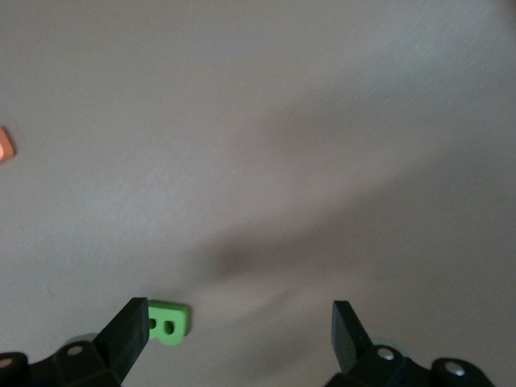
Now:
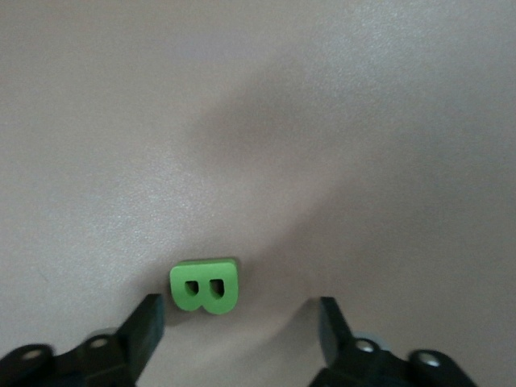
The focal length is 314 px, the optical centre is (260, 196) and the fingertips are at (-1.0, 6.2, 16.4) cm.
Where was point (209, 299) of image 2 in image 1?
[162, 333]
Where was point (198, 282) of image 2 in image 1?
[156, 320]
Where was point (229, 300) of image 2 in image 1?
[177, 336]
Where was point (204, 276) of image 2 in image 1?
[161, 317]
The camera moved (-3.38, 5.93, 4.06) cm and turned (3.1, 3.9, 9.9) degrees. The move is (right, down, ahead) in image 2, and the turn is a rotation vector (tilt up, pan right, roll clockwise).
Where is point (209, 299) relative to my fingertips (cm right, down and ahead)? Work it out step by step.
Same point in image 1: (162, 333)
Lens distortion: small
Corrected for the turn = (162, 333) rotated by (-3.1, -3.9, -9.9) degrees = (163, 375)
Parallax in y = 375 − 299 = 76 px
Pixels from centre = 375 − 196 = 179 px
Depth = (focal length × move down − pixels from centre × move ahead) ÷ parallax = (314 × 5.93 − 179 × 4.06) ÷ 76 = (1862.02 − 726.74) ÷ 76 = 1135.28 ÷ 76 = 14.9 cm
Right of the camera = (x − centre x) × depth ÷ focal length = (209 − 260) × 14.9 ÷ 314 = -2.4 cm
Down from the camera = (y − centre y) × depth ÷ focal length = (299 − 196) × 14.9 ÷ 314 = 4.9 cm
Offset = (right, down, depth) − fingertips = (-2.4, 4.9, 14.9) − (-1.0, 6.2, 16.4) = (-1.4, -1.3, -1.5) cm
Is that point where the fingertips would close? maybe
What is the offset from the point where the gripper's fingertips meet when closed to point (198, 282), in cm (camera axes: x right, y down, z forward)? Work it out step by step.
Same point in image 1: (156, 320)
Lens distortion: small
Corrected for the turn = (156, 320) rotated by (-3.1, -3.9, -9.9) degrees = (155, 362)
Parallax in y = 362 − 282 = 80 px
Pixels from centre = 362 − 196 = 166 px
Depth = (focal length × move down − pixels from centre × move ahead) ÷ parallax = (314 × 5.93 − 166 × 4.06) ÷ 80 = (1862.02 − 673.96) ÷ 80 = 1188.06 ÷ 80 = 14.9 cm
Right of the camera = (x − centre x) × depth ÷ focal length = (198 − 260) × 14.9 ÷ 314 = -2.9 cm
Down from the camera = (y − centre y) × depth ÷ focal length = (282 − 196) × 14.9 ÷ 314 = 4.1 cm
Offset = (right, down, depth) − fingertips = (-2.9, 4.1, 14.9) − (-1.0, 6.2, 16.4) = (-1.9, -2.1, -1.5) cm
Is that point where the fingertips would close? no
